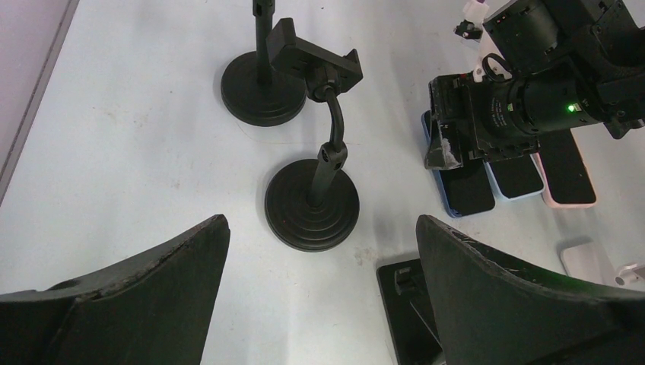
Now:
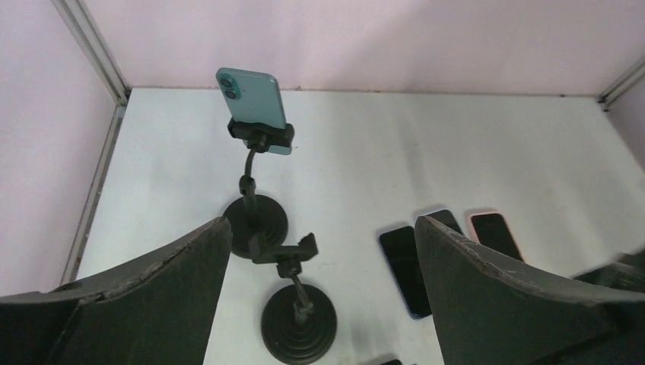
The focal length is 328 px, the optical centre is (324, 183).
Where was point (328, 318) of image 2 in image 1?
[349, 202]
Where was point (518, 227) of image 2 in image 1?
[581, 134]
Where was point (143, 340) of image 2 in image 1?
on the gripper
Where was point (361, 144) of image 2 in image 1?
[402, 14]
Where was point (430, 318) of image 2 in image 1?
[470, 218]
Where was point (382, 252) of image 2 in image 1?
[420, 138]
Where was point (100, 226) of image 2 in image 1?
[64, 65]
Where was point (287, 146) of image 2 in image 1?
out of view
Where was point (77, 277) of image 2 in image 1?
[32, 120]
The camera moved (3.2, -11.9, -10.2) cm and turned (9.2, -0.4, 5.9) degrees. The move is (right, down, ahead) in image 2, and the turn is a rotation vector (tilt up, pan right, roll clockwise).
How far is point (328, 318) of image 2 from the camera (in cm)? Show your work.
Same point in image 1: (349, 202)
Lens distortion: small
With the camera's turn undone = (349, 202) rotated by (-9.2, 0.4, -5.9) degrees = (356, 253)
Parallax in y = 253 - 318 = -65 px
Pixels from centre = 253 - 183 = 70 px
Depth = (focal length × move down - pixels from centre × move ahead) / parallax = (328 × (-11.9) - 70 × (-10.2)) / (-65) = (-3903.2 - (-714)) / (-65) = -3189.2 / (-65) = 49.1 cm
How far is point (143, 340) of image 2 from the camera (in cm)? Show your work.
Same point in image 1: it moves with the camera, so can't triangulate
Depth ≈ 7.8 cm
